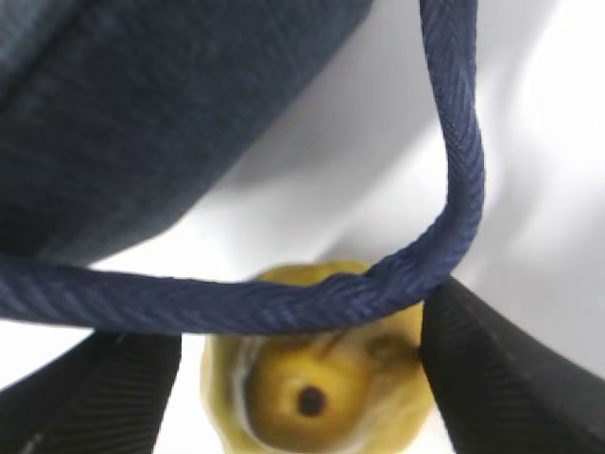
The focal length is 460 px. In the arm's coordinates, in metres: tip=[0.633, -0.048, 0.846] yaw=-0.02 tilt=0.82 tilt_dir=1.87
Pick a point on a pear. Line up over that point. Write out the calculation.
Pear: pixel (317, 379)
Spot straight below the gripper: (351, 328)
Gap right in the image: about 0.007 m (as if seen from straight overhead; perspective puts the point's pixel left of the landing spot)
Gap up in the image: about -0.017 m
Image right, in the arm's axes = (cos(yaw), sin(yaw)) = (cos(-0.02), sin(-0.02)) = (1.000, -0.020)
Image up, in the arm's axes = (-sin(yaw), cos(yaw)) = (0.020, 1.000)
Move = gap right * image right + gap up * image up = 0.007 * (1.000, -0.020) + (-0.017) * (0.020, 1.000) = (0.007, -0.017) m
Target = tip + move = (0.633, -0.048) + (0.007, -0.017) = (0.640, -0.065) m
Distance to move = sqrt(0.007^2 + (-0.017)^2) = 0.018 m
Lined up before moving (within 0.02 m)? 0.018 < 0.02, so yes
